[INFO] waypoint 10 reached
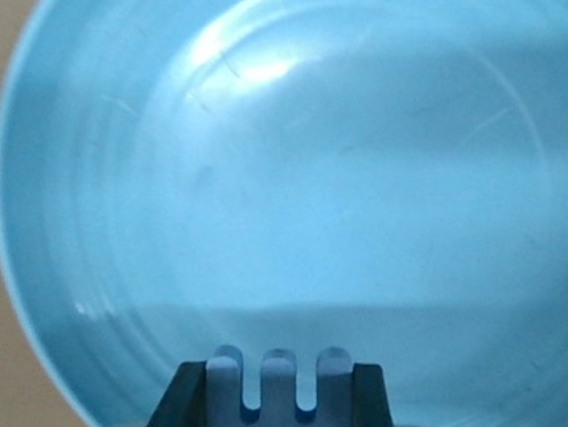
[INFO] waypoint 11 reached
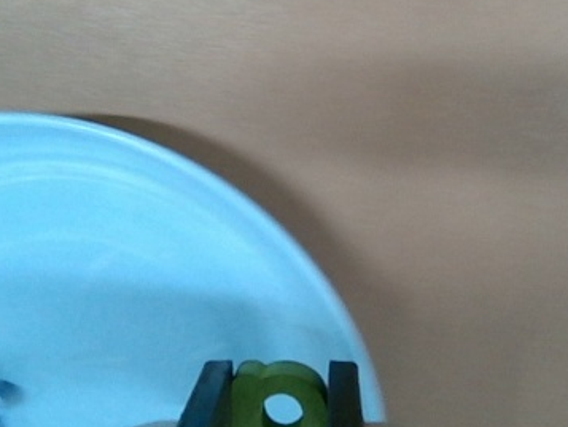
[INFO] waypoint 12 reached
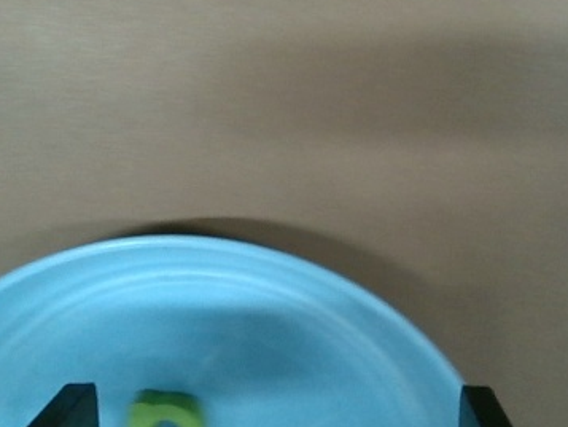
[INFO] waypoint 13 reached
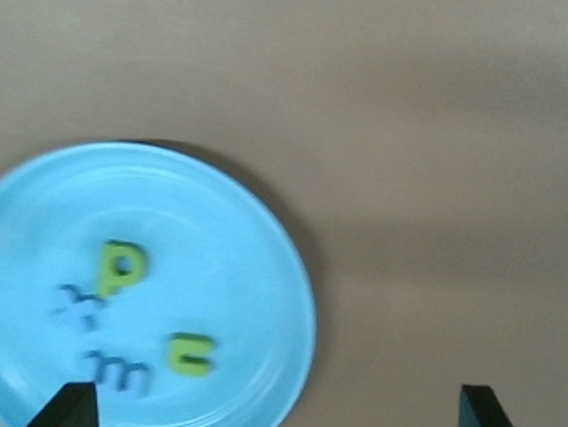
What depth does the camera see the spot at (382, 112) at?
Depth: 0.328m.

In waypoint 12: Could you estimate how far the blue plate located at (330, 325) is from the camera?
0.198m or so.

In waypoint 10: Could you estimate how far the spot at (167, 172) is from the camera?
I'd say 0.189m.

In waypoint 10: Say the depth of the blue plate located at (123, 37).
That's 0.177m.

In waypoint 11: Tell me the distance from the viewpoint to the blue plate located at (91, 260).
Approximately 0.196m.

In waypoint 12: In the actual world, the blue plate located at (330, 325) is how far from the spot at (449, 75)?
roughly 0.087m

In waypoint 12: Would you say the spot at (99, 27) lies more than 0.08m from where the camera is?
yep

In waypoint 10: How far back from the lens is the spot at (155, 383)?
I'd estimate 0.202m.

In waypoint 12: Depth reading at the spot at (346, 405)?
Somewhere near 0.208m.

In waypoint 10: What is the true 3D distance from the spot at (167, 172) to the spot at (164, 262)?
~0.028m

